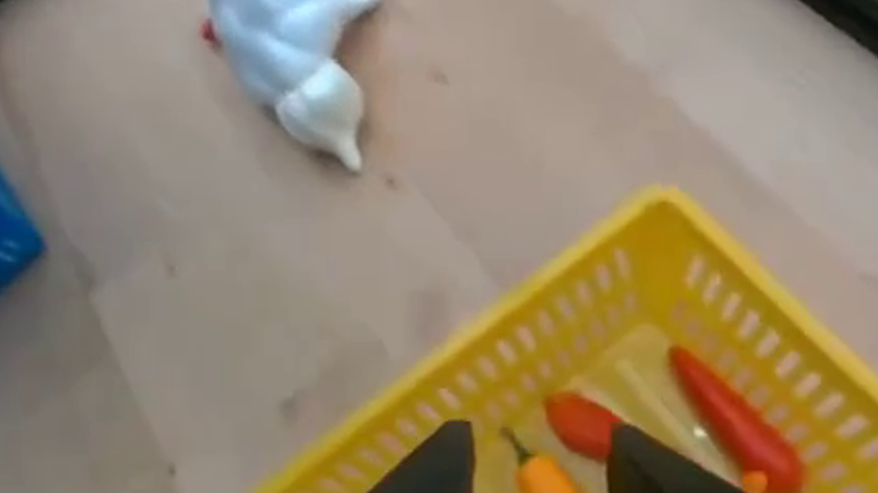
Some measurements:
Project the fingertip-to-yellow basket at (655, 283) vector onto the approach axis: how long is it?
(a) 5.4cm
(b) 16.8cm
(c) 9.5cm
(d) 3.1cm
(c) 9.5cm

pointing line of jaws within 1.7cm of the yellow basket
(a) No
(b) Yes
(a) No

